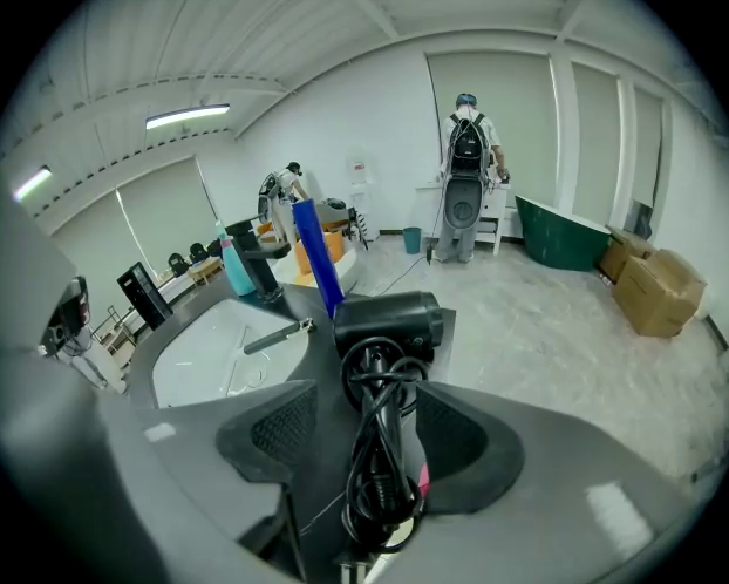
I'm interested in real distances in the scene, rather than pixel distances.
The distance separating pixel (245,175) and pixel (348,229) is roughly 3.45 m.
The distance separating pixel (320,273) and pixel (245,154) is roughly 4.95 m.
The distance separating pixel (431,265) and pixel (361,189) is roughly 1.54 m.
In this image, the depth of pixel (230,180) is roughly 3.06 m.
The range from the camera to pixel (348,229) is 2.16 m.
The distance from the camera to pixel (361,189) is 2.39 m.
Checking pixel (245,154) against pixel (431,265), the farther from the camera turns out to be pixel (245,154).
